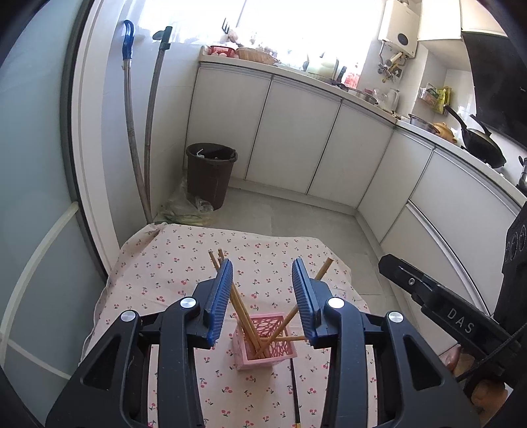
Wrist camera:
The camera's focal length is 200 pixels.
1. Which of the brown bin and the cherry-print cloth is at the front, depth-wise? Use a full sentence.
In the depth comparison of the brown bin and the cherry-print cloth, the closer one is the cherry-print cloth.
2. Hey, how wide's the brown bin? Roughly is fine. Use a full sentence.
Side to side, the width of the brown bin is about 22 cm.
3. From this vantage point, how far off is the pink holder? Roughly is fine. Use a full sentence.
The distance from the camera to the pink holder is 27 cm.
